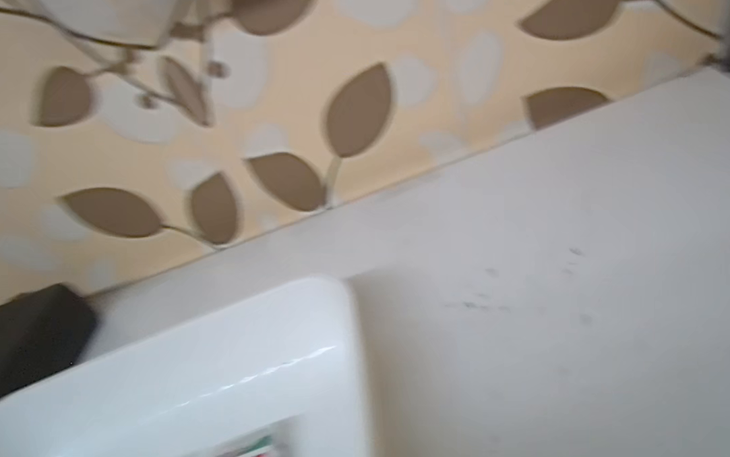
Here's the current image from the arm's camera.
(1) What's the camera depth reading for the spot at (x=398, y=21)?
Solution: about 19 inches
(2) What is the depth separation between the spot at (x=635, y=356) and the spot at (x=17, y=111), the farther of the two?
Solution: about 10 inches
(3) The spot at (x=405, y=183) further away than the spot at (x=555, y=223)? (Y/N)
Solution: Y
(4) how far is the spot at (x=178, y=206) from the spot at (x=646, y=356) in real life
Solution: about 21 inches
(5) Going by depth from the camera, is the spot at (x=178, y=206) the nearer one relative to the spot at (x=646, y=356)? (Y/N)
Solution: N
(6) how far away is the spot at (x=398, y=21) from the spot at (x=405, y=183)
Solution: about 6 inches
(7) distance the spot at (x=635, y=356) and the spot at (x=555, y=223)
Solution: about 5 inches
